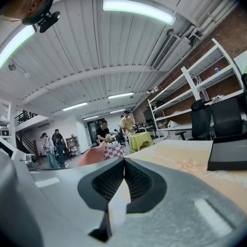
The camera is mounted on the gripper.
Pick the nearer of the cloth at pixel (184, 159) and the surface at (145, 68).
cloth at pixel (184, 159)
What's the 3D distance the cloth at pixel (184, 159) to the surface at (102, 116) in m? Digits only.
5.29
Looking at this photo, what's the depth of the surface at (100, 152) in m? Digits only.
0.97
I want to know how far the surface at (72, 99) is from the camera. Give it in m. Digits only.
2.92
